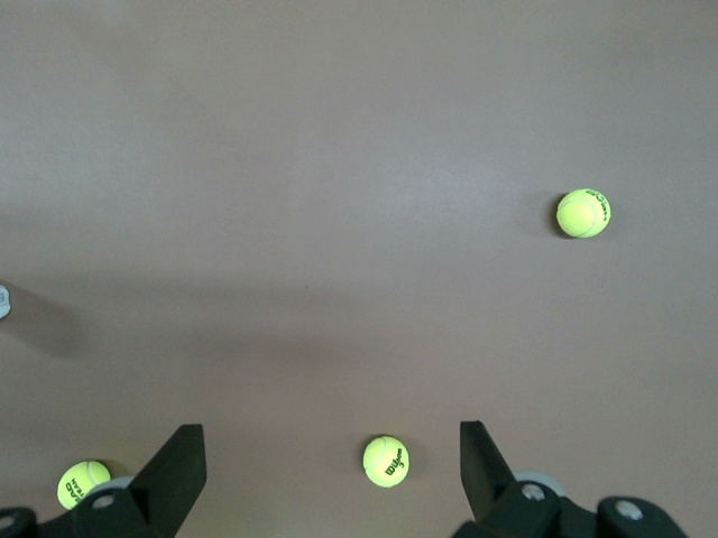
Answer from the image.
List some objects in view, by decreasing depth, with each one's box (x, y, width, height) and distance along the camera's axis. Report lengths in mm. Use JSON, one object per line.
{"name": "white plastic object", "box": [0, 285, 11, 34], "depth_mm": 656}
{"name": "yellow tennis ball", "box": [57, 461, 54, 49], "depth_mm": 642}
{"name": "yellow tennis ball", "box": [363, 436, 46, 52], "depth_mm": 616}
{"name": "yellow tennis ball", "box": [556, 188, 55, 51], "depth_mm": 569}

